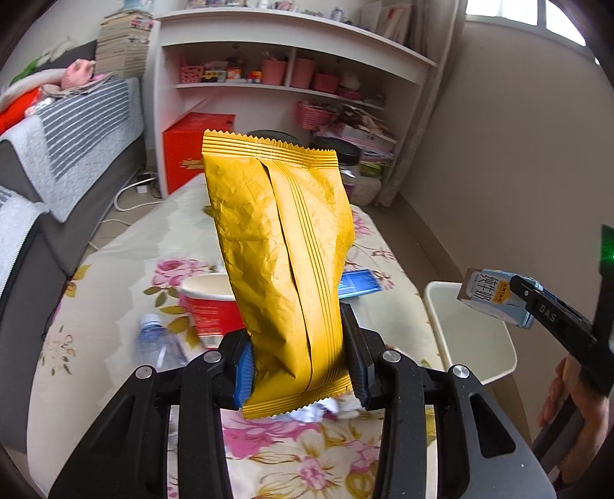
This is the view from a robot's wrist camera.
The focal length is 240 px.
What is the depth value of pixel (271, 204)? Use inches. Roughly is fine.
3 in
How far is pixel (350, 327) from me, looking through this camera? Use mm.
97 mm
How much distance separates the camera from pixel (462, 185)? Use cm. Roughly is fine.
72 cm
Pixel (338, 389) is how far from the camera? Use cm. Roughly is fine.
11 cm
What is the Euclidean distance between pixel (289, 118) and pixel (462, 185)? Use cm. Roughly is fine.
90 cm
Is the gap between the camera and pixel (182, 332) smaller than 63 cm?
yep
